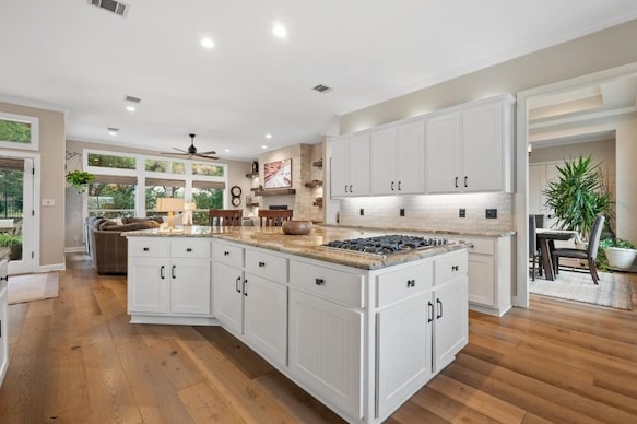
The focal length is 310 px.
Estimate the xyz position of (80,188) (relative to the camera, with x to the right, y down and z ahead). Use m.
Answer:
(-5.84, -0.58, 7.50)

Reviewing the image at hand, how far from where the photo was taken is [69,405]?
1.71m

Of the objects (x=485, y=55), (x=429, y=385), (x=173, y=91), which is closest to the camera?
(x=429, y=385)

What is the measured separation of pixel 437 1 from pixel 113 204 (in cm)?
891

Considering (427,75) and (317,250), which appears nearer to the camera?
(317,250)

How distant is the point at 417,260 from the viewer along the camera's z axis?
172cm

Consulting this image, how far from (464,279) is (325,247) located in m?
1.09

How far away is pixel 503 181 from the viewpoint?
10.8 feet

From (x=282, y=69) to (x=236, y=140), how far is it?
4.42 meters

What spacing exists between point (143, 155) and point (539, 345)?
9.55 metres

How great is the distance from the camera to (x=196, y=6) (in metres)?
2.61

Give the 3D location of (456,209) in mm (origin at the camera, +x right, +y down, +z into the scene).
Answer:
(1782, -35, 3970)

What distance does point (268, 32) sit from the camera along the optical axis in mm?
3016

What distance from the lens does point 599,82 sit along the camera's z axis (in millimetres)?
2906

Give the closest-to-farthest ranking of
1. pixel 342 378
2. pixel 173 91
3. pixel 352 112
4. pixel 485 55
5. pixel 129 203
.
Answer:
pixel 342 378 < pixel 485 55 < pixel 173 91 < pixel 352 112 < pixel 129 203

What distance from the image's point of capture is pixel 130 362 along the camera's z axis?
219cm

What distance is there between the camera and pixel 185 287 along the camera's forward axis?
282 cm

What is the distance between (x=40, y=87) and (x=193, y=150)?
303 cm

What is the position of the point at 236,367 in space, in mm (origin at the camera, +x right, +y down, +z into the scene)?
(-567, 1078, 2128)

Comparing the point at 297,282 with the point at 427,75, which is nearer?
the point at 297,282

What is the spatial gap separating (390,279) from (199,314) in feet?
6.62

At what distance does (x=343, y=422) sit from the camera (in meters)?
1.58

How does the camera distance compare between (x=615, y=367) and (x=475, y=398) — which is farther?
(x=615, y=367)
